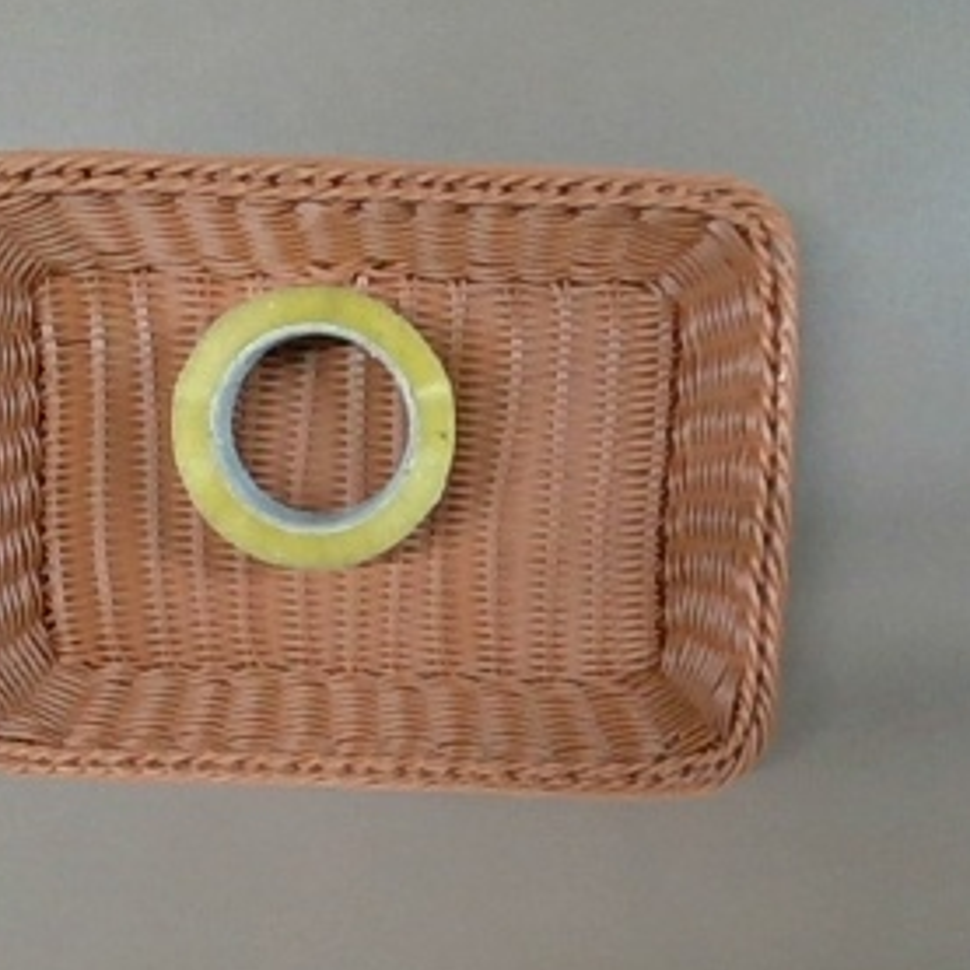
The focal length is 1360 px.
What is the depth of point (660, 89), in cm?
57.1
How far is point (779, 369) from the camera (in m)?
0.528
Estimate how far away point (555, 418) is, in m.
0.585
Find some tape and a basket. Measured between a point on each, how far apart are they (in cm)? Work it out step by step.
Tape: at (313, 425), depth ≈ 58.6 cm
Basket: at (772, 488), depth ≈ 53.5 cm
Difference in the image plane ≈ 18.7 cm
Depth difference = 58.6 − 53.5 = 5.1 cm
Distance = √(difference in the image plane² + depth difference²) = √(18.7² + 5.1²) = 19.4 cm
